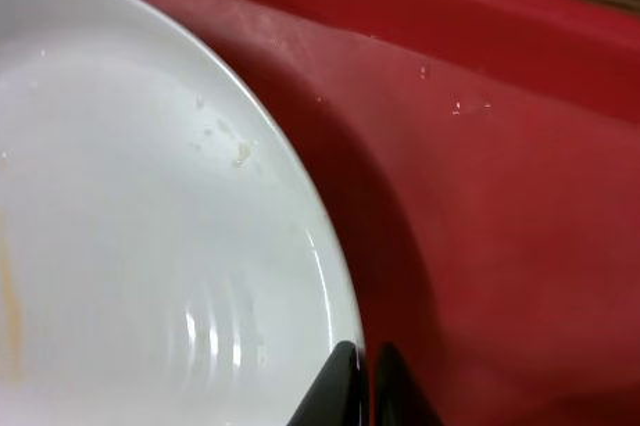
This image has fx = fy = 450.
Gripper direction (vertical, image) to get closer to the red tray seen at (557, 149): up.
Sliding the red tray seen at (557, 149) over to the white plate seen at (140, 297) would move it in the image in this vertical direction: down.
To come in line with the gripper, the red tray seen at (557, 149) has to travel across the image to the left.
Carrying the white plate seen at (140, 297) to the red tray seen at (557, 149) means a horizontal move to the right in the frame.
